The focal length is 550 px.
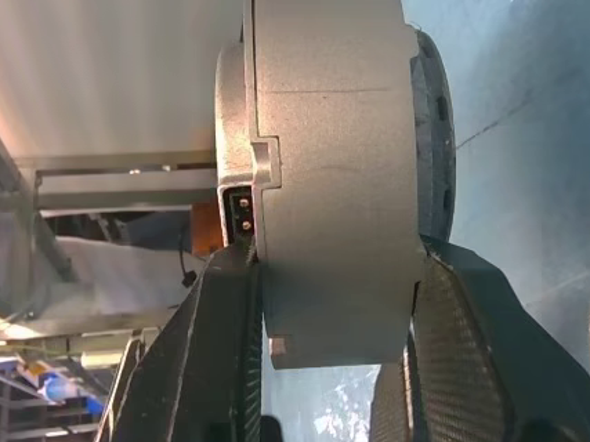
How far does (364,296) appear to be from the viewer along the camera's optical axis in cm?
9.0

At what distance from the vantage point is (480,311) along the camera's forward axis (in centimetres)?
7.3

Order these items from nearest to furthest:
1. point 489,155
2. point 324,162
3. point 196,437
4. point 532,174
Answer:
point 196,437 < point 324,162 < point 532,174 < point 489,155

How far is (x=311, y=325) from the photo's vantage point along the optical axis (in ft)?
0.30

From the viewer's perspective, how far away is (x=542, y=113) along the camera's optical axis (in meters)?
0.16

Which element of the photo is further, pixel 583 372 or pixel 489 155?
pixel 489 155

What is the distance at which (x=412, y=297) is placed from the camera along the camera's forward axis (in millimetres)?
91

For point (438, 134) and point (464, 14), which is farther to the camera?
point (464, 14)

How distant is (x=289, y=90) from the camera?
0.09 m

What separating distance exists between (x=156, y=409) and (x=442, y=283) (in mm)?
43

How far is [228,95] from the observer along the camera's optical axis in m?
0.10

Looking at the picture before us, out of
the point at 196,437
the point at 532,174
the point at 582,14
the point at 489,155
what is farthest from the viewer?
the point at 489,155

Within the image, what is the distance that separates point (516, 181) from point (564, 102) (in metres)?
0.03

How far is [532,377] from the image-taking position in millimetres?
65

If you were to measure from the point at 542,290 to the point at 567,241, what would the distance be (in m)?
0.02

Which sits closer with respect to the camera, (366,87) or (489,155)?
(366,87)

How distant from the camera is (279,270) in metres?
0.09

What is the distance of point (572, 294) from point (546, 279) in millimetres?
10

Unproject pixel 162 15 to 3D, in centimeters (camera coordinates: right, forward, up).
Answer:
(-19.4, 77.5, 30.0)

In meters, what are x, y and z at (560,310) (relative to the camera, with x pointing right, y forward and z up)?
(0.076, 0.162, -0.026)

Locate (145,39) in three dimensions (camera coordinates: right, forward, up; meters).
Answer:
(-0.227, 0.806, 0.276)

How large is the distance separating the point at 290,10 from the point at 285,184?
3.1cm

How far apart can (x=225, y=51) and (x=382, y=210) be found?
0.04m
